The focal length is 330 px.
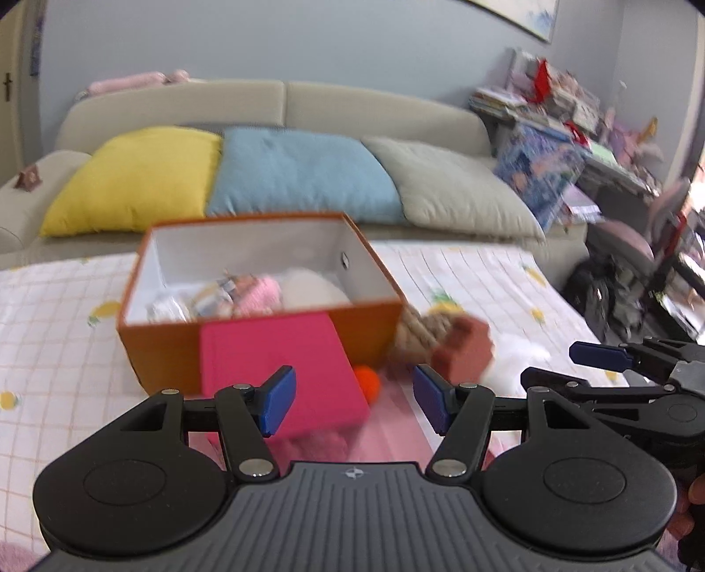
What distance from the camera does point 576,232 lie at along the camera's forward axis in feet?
3.246

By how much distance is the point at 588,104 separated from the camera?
1346mm

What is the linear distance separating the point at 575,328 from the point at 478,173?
542 millimetres

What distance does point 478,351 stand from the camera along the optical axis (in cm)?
33.9

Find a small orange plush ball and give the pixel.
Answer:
[368,381]

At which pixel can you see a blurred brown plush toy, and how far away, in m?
(458,352), 0.316 m

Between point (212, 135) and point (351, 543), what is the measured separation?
966 mm

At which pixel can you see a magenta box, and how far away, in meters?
(273, 357), 0.256 meters

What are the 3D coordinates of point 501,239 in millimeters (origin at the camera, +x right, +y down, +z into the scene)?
(401, -153, 822)

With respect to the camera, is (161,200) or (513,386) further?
(161,200)

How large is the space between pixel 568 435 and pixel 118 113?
147.2 cm

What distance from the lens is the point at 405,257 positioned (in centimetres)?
63.0

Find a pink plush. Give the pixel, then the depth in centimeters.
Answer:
(260, 293), 35.1 centimeters

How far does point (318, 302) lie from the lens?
404mm

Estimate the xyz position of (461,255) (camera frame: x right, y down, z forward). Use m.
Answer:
(0.233, -0.086, 0.682)

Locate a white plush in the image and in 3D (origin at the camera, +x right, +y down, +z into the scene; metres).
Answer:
(309,286), at (-0.060, -0.011, 0.429)

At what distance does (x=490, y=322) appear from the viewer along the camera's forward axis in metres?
0.529

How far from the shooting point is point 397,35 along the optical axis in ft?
3.785

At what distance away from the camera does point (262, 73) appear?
44.44 inches

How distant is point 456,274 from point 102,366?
0.624 meters

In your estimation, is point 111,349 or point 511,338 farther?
point 511,338

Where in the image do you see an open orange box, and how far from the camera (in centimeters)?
(176, 348), 27.4 centimeters

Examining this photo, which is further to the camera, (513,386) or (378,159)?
(378,159)
